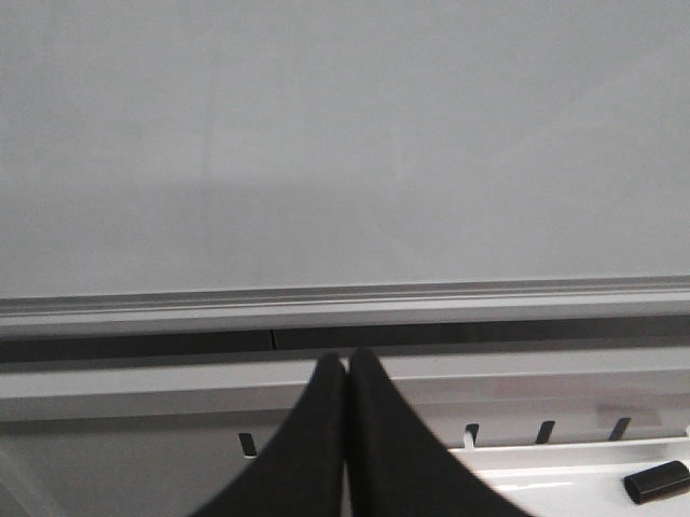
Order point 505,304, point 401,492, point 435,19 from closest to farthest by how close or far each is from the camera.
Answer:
point 401,492, point 435,19, point 505,304

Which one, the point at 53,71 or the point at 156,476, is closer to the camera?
the point at 53,71

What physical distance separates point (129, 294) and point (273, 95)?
0.329 ft

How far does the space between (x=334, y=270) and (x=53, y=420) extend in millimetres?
168

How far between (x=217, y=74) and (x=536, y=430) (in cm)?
24.5

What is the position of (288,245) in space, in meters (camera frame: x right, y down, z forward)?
(-0.023, -0.001, 0.200)

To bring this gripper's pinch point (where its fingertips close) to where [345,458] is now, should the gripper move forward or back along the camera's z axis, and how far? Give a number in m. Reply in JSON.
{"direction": "back", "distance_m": 0.033}

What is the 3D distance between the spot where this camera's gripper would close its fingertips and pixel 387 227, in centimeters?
9.2

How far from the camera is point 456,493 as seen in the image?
0.065 m

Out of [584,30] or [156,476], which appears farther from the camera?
[156,476]

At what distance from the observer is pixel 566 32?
160mm

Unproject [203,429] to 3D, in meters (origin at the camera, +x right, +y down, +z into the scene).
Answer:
(-0.075, 0.094, 0.273)

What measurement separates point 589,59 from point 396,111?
0.061 m

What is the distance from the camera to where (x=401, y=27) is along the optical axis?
0.511 feet

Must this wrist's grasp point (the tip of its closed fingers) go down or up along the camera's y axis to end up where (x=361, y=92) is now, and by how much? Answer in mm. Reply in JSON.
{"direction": "up", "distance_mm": 81}

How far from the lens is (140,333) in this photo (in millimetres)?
221

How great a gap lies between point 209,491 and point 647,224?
10.63 inches

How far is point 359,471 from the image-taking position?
0.080m

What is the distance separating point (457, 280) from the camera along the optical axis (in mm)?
216

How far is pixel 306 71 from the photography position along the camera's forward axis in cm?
16.2

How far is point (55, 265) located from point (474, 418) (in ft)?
0.701

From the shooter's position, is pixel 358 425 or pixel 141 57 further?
pixel 141 57

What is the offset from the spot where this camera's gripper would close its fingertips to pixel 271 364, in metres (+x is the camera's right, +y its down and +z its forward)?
(-0.037, 0.022, 0.126)

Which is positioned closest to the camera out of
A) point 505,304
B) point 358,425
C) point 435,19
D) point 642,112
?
point 358,425

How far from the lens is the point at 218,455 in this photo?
0.288 m

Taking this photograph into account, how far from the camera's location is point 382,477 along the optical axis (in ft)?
0.225

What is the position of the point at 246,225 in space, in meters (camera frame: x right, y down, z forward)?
(-0.038, -0.008, 0.194)
